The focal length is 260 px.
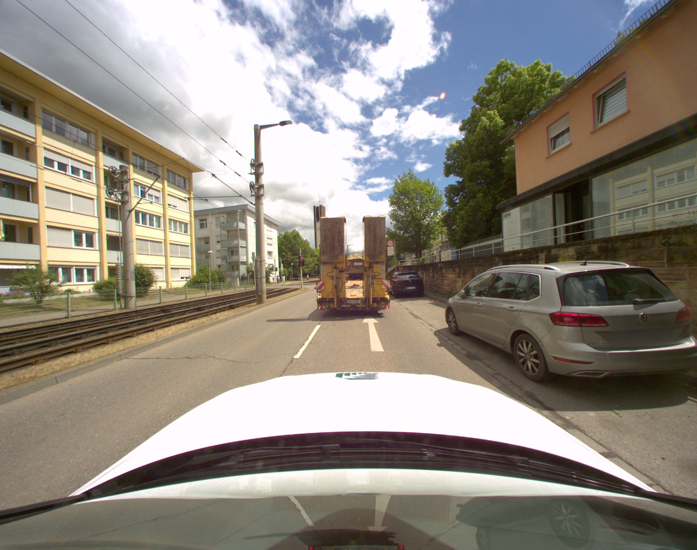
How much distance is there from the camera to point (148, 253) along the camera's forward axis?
993 inches

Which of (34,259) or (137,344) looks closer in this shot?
(137,344)

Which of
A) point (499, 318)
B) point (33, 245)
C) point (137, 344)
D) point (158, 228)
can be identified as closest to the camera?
point (499, 318)

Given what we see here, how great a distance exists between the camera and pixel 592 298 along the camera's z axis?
304 cm

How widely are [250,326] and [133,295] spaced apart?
434 inches

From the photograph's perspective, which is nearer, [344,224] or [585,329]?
[585,329]

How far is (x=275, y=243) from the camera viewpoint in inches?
2170

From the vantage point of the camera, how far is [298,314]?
10.1 meters

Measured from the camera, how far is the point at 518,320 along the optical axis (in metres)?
3.75

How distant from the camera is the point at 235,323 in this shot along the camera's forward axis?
8.30 meters

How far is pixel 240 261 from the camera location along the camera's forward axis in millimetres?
44479

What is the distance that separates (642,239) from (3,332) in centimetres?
1766

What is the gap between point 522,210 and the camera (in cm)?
1247

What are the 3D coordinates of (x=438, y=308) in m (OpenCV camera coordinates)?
(3.40, 1.37, 10.43)

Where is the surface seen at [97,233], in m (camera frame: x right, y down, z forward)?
(-20.33, -3.14, 20.71)

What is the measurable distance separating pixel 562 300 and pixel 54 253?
2744 centimetres

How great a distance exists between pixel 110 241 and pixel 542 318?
30599mm

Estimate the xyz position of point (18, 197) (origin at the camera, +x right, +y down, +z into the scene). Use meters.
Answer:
(-21.77, -4.86, 16.96)

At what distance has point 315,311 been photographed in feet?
35.2

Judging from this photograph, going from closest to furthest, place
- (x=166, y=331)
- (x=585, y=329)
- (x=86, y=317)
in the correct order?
(x=585, y=329) < (x=166, y=331) < (x=86, y=317)

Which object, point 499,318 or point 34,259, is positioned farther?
point 34,259

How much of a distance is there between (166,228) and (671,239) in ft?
111

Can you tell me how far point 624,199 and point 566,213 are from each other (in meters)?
2.49
